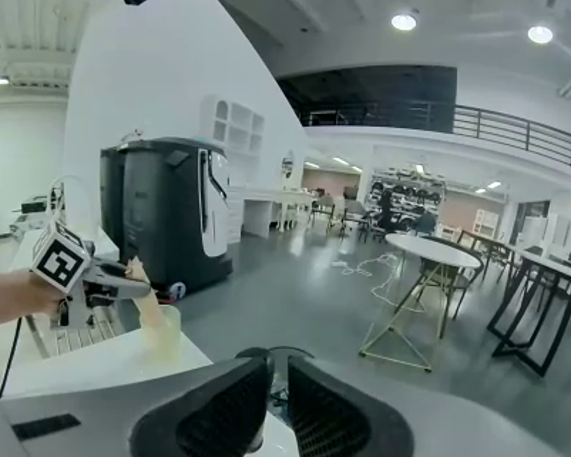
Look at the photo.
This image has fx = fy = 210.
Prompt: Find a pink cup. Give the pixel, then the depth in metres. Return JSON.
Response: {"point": null, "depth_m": null}

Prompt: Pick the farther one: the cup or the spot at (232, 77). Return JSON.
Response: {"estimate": "spot at (232, 77)"}

